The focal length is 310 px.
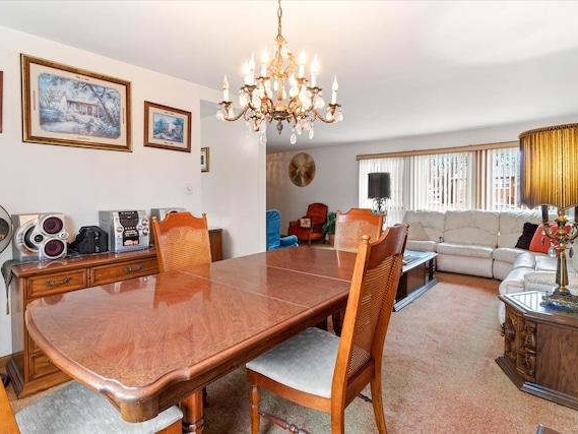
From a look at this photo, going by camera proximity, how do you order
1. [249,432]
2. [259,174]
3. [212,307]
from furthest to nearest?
1. [259,174]
2. [249,432]
3. [212,307]

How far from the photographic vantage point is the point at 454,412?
65.9 inches

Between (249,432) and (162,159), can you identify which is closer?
(249,432)

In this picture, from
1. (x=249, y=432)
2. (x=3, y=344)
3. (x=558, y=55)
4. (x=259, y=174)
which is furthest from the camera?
(x=259, y=174)

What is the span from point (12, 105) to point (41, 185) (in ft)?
1.85

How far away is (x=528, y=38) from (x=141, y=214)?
3169 millimetres

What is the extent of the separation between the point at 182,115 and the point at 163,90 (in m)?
0.27

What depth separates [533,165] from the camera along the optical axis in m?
1.70

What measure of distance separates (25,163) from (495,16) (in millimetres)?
3289

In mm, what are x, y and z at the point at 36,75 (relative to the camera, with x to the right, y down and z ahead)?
(-1809, -1009, 2203)

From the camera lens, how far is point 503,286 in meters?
2.73

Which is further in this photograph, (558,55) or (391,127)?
(391,127)

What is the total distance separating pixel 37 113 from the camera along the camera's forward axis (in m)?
2.21

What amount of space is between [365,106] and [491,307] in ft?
8.87

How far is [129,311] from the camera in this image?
111 cm

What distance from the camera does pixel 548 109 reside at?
4.23 metres

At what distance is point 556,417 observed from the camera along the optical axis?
1641mm

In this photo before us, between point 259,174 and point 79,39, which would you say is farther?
point 259,174

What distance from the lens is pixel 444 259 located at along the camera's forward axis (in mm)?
4759

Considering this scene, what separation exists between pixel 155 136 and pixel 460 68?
284cm

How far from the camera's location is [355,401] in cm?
175

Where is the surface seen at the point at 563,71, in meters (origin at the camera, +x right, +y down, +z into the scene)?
(2.51, -1.33, 2.94)

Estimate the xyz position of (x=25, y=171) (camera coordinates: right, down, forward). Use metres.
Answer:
(-1.86, -0.32, 2.18)
